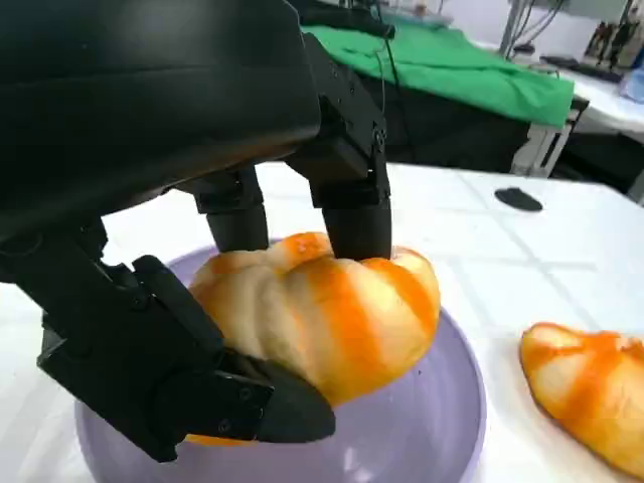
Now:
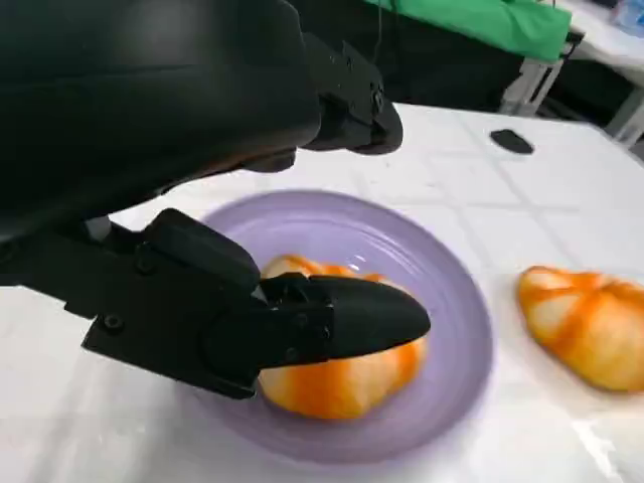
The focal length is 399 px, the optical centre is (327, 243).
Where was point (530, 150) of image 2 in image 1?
[538, 207]
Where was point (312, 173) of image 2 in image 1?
[300, 226]
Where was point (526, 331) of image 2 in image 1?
[530, 397]
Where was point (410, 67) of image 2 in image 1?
[415, 134]
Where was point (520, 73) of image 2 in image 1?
[528, 139]
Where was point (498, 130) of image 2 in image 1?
[503, 189]
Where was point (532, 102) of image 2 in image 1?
[544, 166]
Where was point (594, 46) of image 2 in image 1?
[601, 113]
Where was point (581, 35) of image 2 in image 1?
[586, 102]
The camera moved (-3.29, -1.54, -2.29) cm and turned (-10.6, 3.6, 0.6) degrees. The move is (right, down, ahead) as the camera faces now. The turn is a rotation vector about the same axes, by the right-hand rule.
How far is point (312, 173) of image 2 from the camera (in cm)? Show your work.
Match in image 1: (300, 226)
Lens distortion: small
With the camera's turn undone = (300, 226) rotated by (10.6, -3.6, -0.6) degrees = (273, 151)
Disparity in x = 273 − 312 = -39 px
Pixels from centre = 273 − 327 = -54 px
Depth = (focal length × move right − pixels from centre × move ahead) ÷ disparity = (399 × (-3.29) − (-54) × (-2.29)) ÷ (-39) = (-1312.71 − 123.66) ÷ (-39) = -1436.37 ÷ (-39) = 36.8 cm
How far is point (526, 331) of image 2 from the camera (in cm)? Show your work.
Match in image 1: (530, 397)
Lens distortion: small
With the camera's turn undone = (530, 397) rotated by (10.6, -3.6, -0.6) degrees = (491, 312)
Disparity in x = 491 − 526 = -35 px
Pixels from centre = 491 − 327 = 164 px
Depth = (focal length × move right − pixels from centre × move ahead) ÷ disparity = (399 × (-3.29) − 164 × (-2.29)) ÷ (-35) = (-1312.71 − (-375.56)) ÷ (-35) = -937.15 ÷ (-35) = 26.8 cm
